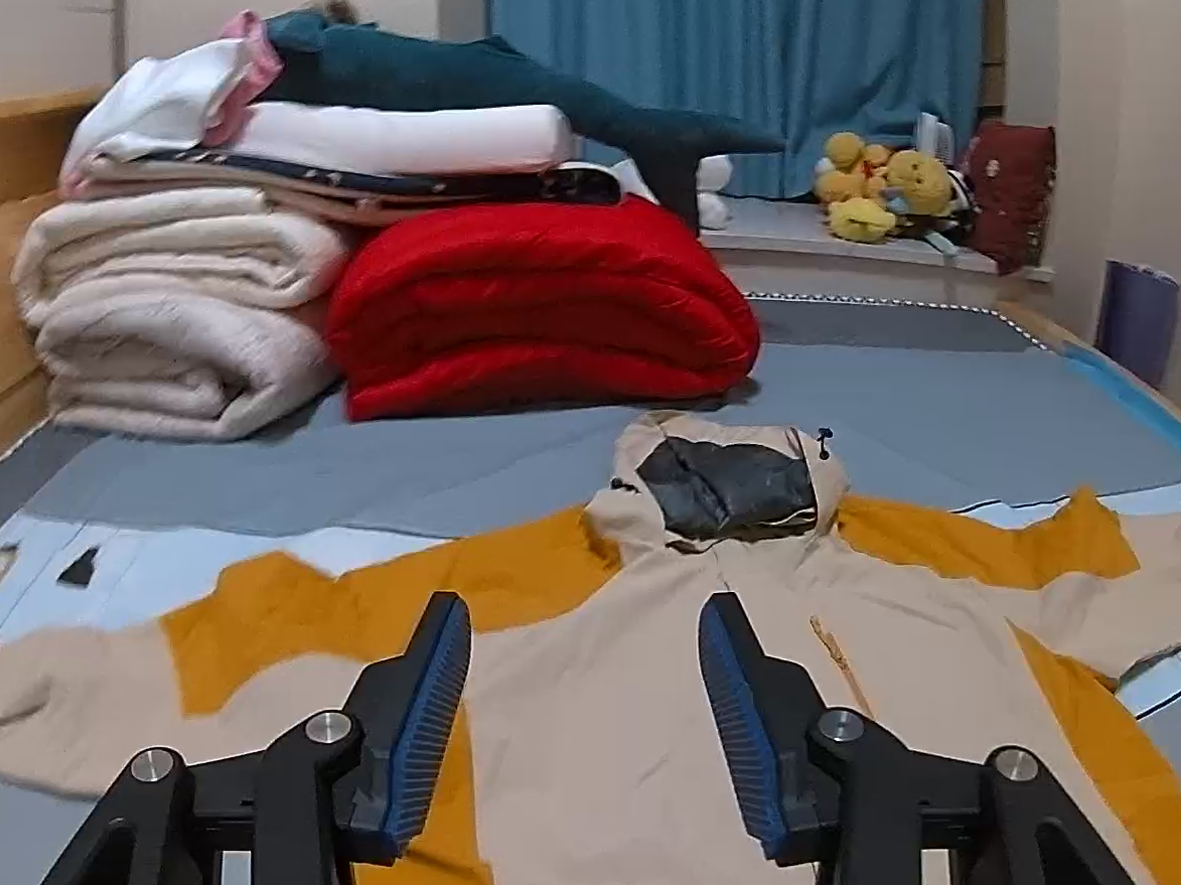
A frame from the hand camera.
[request] Tell me if the red quilt would slide into a 20 centimetres opening without touching the sides.
[reply] No
[request] Distance between the cream blanket at pixel <228, 246> and the red quilt at pixel <468, 309> please
[reply] About 37.5 centimetres apart.
